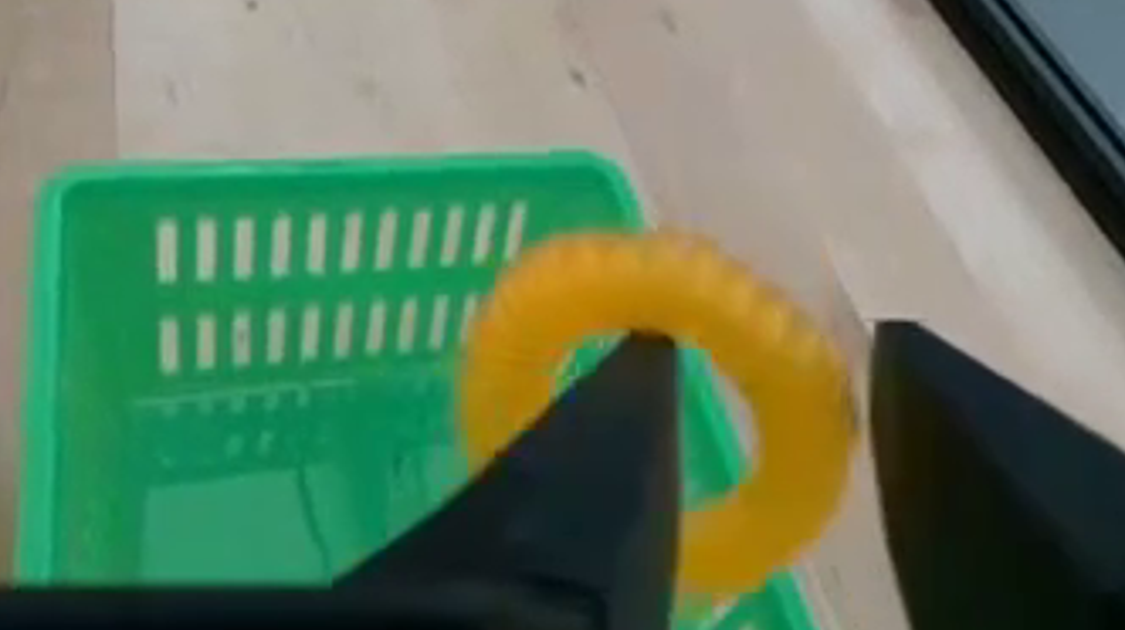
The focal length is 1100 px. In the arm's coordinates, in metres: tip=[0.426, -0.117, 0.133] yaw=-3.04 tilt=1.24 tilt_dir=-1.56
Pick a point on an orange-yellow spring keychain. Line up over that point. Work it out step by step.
Orange-yellow spring keychain: pixel (594, 286)
Spot straight below the gripper: (773, 369)
Gap right in the image ≈ -0.019 m
Gap up in the image ≈ 0.002 m
Image right, in the arm's axes = (cos(yaw), sin(yaw)) = (cos(-3.04), sin(-3.04)) = (-0.995, -0.101)
Image up, in the arm's axes = (-sin(yaw), cos(yaw)) = (0.101, -0.995)
Move = gap right × image right + gap up × image up = -0.019 × (-0.995, -0.101) + 0.002 × (0.101, -0.995) = (0.019, 0.000) m
Goal = tip + move = (0.426, -0.117) + (0.019, 0.000) = (0.445, -0.117) m
Distance to move = √(0.019² + 0.000²) = 0.019 m
Lined up already (within 0.02 m)? 0.019 < 0.02, so yes
